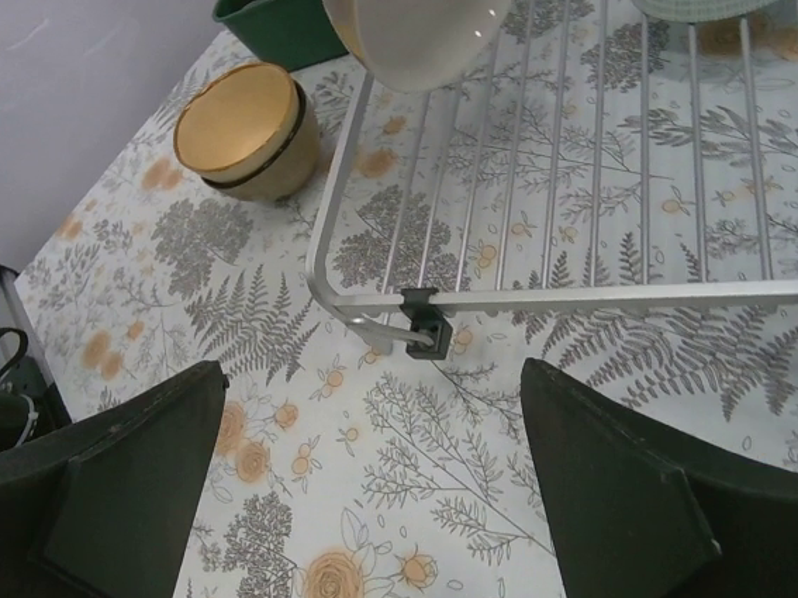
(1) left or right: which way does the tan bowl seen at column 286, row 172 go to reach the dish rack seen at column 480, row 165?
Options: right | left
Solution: right
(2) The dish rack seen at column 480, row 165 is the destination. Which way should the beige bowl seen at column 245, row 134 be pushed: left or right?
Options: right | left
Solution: right
